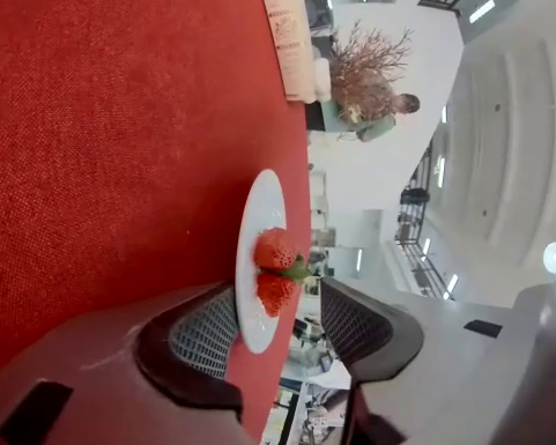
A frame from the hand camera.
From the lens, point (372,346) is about 6.5 cm away.
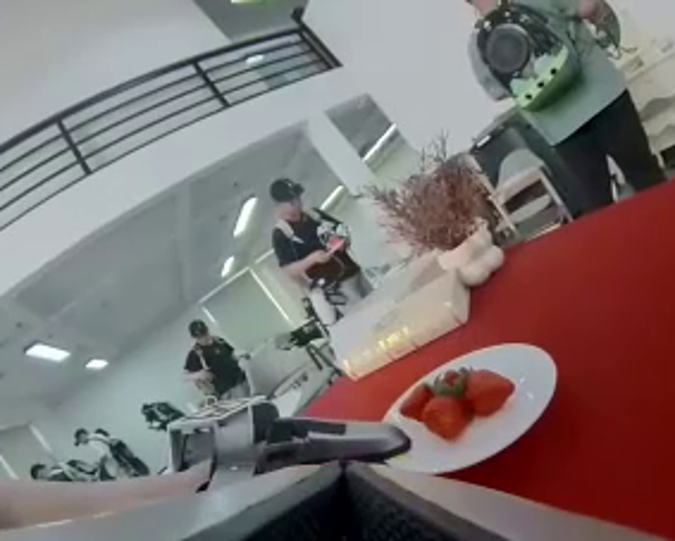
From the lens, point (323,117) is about 370.5 cm away.
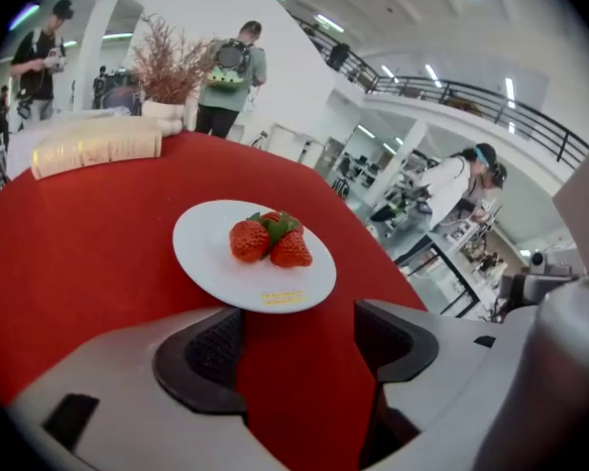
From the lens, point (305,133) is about 260.0 cm away.
